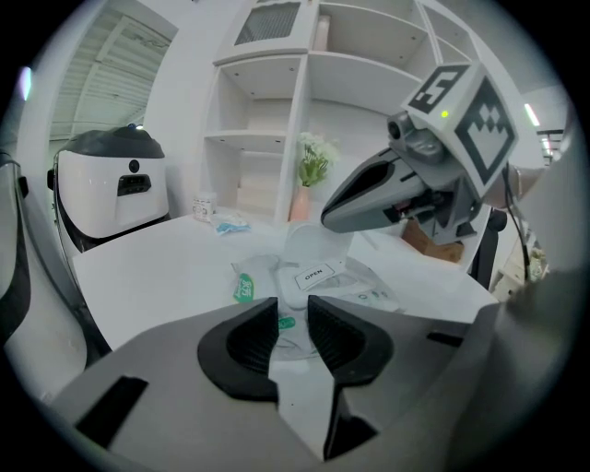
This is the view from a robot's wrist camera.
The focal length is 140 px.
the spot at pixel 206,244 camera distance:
0.242m
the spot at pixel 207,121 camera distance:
0.306m
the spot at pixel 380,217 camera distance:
0.107m
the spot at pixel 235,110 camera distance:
0.397m
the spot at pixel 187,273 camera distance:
0.162m
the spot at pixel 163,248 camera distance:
0.195m
